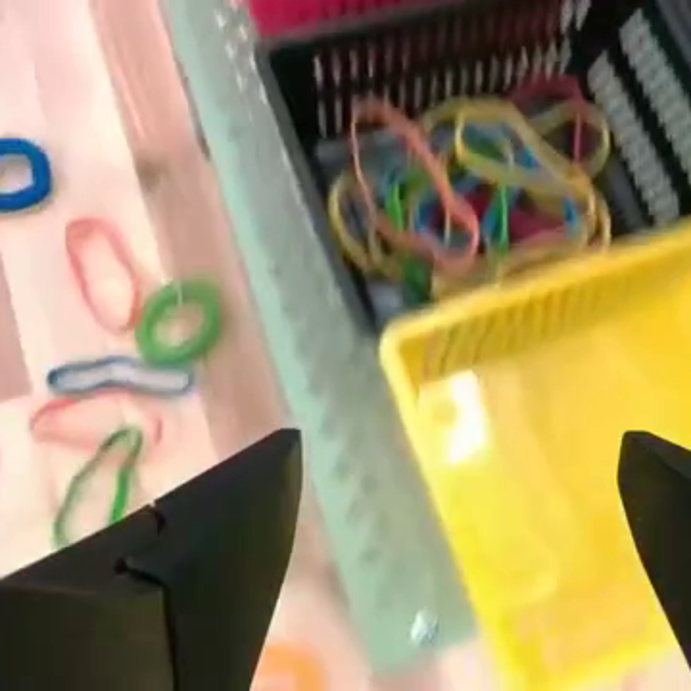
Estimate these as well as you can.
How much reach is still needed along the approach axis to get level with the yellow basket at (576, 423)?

12.5 centimeters

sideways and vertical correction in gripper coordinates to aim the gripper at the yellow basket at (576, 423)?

5.7 centimeters right, then 5.8 centimeters down

